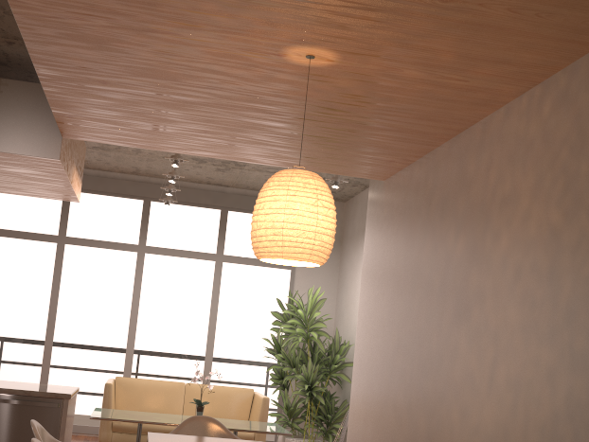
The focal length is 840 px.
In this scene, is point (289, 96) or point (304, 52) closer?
point (304, 52)

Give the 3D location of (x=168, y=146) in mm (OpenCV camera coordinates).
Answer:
(-968, -569, 6426)

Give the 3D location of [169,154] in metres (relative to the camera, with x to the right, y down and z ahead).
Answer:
(-1.42, -0.75, 9.53)

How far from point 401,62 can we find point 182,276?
23.6ft

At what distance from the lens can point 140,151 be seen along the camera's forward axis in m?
9.54

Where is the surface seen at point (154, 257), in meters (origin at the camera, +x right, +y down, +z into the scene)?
(-1.82, 0.48, 10.86)

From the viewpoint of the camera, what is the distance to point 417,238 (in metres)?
5.87

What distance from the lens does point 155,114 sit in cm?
556

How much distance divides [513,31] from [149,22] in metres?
1.65

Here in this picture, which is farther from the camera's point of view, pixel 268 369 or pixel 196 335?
pixel 196 335

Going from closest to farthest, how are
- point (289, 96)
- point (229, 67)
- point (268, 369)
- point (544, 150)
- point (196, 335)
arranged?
point (544, 150) → point (229, 67) → point (289, 96) → point (268, 369) → point (196, 335)

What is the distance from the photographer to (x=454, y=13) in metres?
3.53

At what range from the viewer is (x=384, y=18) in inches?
143

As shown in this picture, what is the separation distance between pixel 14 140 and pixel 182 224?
15.3 feet

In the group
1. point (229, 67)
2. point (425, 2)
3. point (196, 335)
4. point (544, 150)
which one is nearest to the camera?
point (425, 2)

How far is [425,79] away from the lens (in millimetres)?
4369

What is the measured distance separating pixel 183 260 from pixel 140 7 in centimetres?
734

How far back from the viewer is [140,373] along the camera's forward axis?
10624mm

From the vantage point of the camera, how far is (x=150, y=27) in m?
4.01

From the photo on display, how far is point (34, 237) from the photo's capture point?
10.6m

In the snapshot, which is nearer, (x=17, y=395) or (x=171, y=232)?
(x=17, y=395)

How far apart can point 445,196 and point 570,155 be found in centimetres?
160

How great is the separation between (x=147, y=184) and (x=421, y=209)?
19.1 ft
